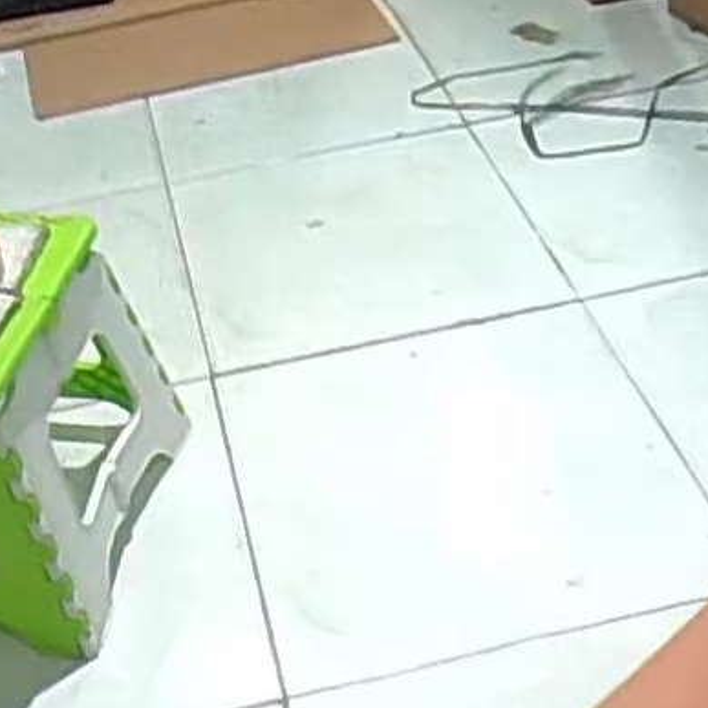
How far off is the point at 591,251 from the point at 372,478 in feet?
1.37

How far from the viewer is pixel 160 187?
1546 mm

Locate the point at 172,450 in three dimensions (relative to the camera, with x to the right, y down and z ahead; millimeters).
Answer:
(-171, 92, 1105)

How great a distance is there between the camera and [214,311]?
4.090 feet

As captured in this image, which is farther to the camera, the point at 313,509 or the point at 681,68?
the point at 681,68

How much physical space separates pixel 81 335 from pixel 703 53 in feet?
3.56

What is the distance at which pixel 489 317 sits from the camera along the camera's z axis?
49.65 inches

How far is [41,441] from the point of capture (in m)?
0.88

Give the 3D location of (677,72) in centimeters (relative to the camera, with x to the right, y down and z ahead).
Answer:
(44.3, -38.4, 165.0)

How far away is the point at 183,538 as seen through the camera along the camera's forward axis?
105.0 cm

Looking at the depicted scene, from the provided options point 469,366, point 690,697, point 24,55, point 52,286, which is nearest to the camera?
point 690,697

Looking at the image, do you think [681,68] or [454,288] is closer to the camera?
[454,288]

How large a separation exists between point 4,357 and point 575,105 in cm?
99.4

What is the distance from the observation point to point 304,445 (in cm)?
111.0

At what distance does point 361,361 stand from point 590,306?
0.26m

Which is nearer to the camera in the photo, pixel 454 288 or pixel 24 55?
pixel 454 288

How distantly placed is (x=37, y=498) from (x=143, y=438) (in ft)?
0.69

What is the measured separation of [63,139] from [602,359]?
2.606 feet

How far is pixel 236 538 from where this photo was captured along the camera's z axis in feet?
3.40

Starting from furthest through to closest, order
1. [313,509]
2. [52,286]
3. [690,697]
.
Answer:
1. [313,509]
2. [52,286]
3. [690,697]

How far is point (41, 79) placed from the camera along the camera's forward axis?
1.88 metres

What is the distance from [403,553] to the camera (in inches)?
39.77

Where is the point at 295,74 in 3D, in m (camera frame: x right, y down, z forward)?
(-0.082, -0.389, 1.665)
